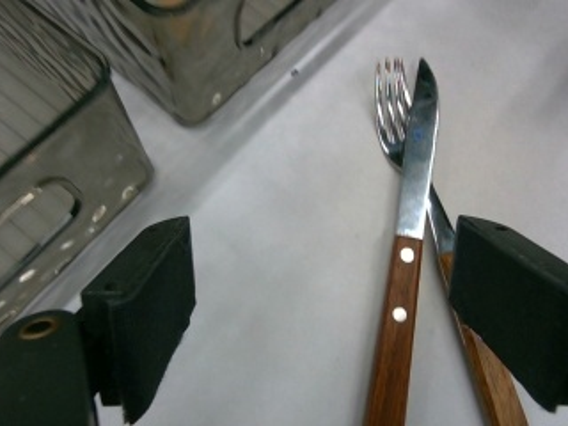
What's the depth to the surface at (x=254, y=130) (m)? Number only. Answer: 0.200
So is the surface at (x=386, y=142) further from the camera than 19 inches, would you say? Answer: No.
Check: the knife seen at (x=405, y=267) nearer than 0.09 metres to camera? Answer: No.
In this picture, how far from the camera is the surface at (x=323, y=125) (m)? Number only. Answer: 0.206
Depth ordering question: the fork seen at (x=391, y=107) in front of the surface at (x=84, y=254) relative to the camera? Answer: No.
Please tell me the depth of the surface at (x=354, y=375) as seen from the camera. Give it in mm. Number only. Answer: 169
